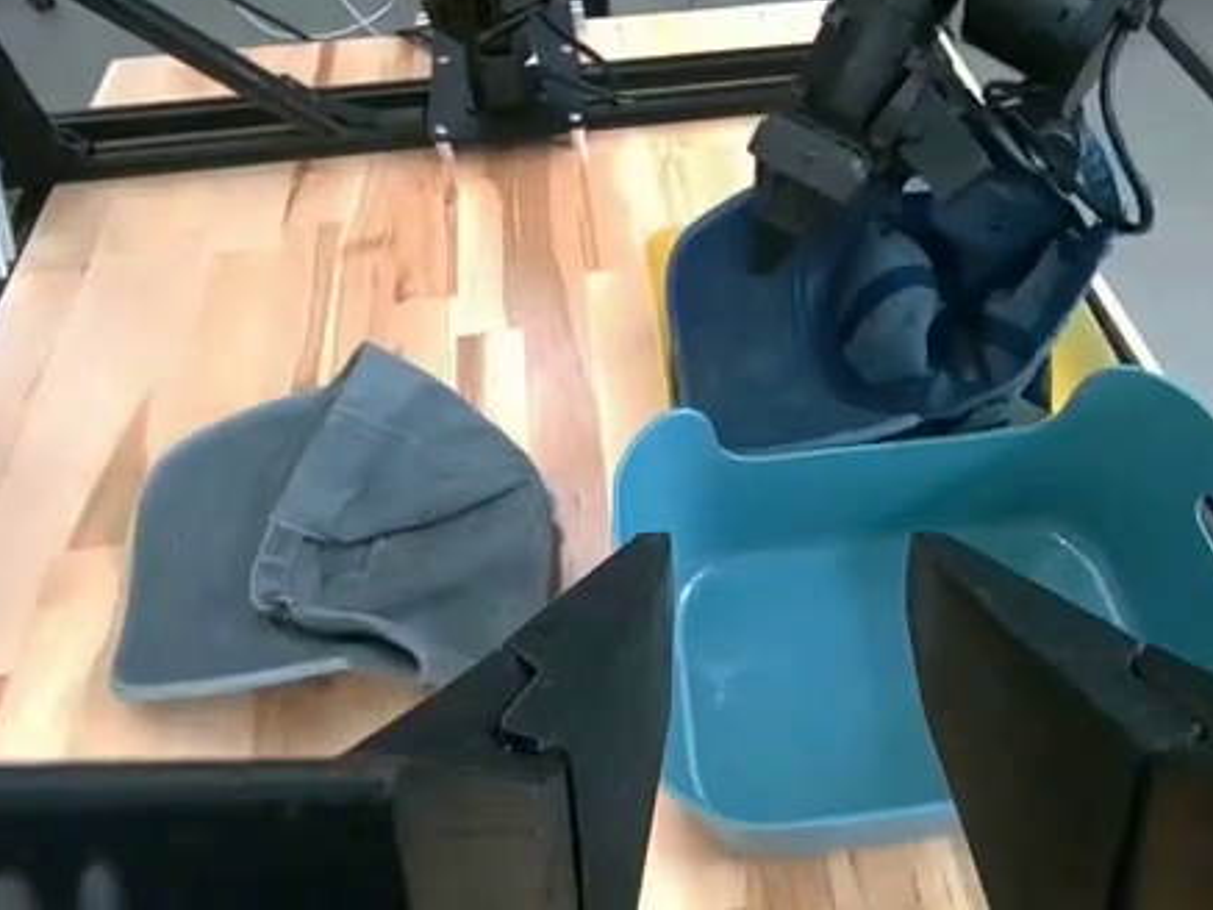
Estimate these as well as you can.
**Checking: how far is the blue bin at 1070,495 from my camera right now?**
0.480m

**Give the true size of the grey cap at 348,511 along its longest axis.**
0.226m

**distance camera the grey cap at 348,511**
0.492m

